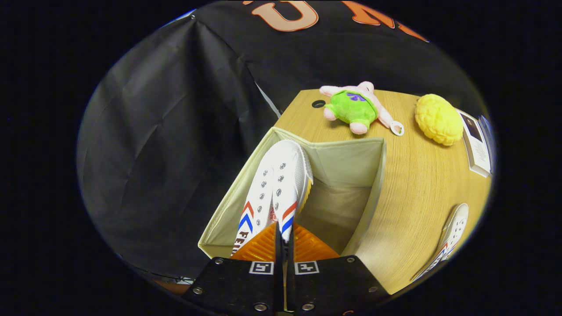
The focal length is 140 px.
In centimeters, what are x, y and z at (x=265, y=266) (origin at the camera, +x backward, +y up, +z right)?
(-6.2, -6.8, -1.1)

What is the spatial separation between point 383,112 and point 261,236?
1.281ft

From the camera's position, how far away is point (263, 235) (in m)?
0.11

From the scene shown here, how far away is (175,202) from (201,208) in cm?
16.6

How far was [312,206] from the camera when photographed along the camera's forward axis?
1.035 feet

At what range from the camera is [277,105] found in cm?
86.1

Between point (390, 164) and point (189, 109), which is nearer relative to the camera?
point (390, 164)

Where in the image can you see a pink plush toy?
(355, 107)

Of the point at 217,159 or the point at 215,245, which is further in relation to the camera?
the point at 217,159

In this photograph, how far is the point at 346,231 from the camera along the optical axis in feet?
0.81

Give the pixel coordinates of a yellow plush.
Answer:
(439, 119)

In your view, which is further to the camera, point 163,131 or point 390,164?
point 163,131

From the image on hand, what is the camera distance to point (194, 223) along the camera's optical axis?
2.111 ft

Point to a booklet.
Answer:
(476,145)

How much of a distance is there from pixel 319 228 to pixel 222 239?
0.696 ft

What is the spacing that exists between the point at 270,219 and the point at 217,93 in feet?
2.52

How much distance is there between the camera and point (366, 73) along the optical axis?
0.40 meters

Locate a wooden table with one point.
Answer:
(421,197)

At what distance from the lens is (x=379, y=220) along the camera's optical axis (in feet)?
0.75

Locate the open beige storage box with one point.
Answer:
(380, 175)

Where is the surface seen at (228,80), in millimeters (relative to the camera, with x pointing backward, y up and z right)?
(-618, 526, -308)

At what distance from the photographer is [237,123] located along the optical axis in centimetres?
75.9

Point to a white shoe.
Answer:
(281,184)
